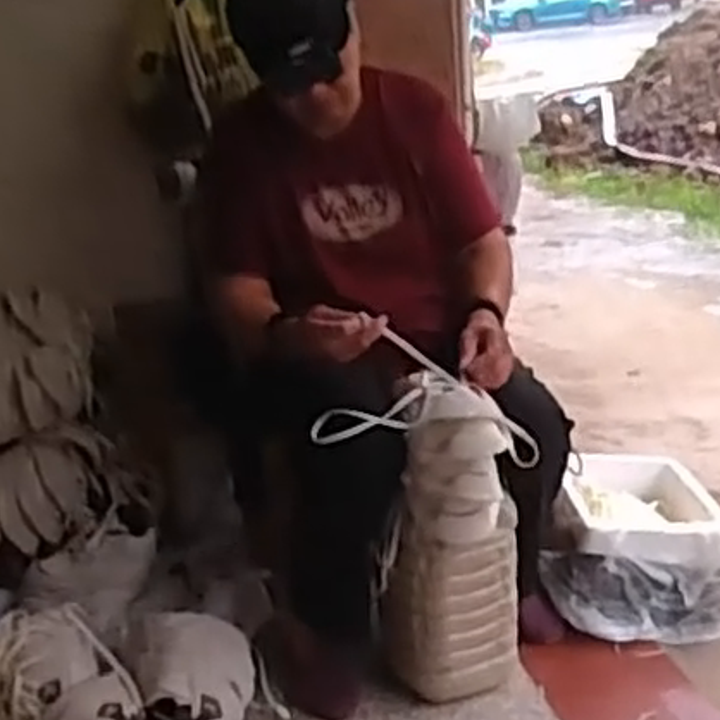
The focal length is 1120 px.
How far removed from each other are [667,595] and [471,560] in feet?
1.26

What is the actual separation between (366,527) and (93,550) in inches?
18.22

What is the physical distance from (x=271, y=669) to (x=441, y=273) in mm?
642

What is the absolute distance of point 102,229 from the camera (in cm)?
235.9

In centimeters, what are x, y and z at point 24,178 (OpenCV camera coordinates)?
(-64.7, -34.0, 233.1)

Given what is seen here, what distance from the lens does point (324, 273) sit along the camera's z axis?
1.63 metres

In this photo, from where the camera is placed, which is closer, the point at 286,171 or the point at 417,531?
the point at 417,531

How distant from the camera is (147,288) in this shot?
7.888 ft

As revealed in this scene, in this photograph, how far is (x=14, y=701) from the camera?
4.637 ft

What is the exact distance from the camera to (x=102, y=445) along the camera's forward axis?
190.7 cm

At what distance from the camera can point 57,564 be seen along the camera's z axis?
1.74 m

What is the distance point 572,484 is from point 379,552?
0.42 meters

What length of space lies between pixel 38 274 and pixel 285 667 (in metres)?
1.08

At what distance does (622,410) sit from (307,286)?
139.3 cm

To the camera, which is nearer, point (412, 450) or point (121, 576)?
point (412, 450)

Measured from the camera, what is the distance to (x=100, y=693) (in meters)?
1.43

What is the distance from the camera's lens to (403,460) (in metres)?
1.51

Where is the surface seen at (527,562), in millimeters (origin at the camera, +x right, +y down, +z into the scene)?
(245, 295, 1598)

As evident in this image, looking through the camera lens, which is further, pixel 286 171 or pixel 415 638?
pixel 286 171

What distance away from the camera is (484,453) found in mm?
1438

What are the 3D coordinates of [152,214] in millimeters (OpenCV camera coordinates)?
(-413, -281, 2379)
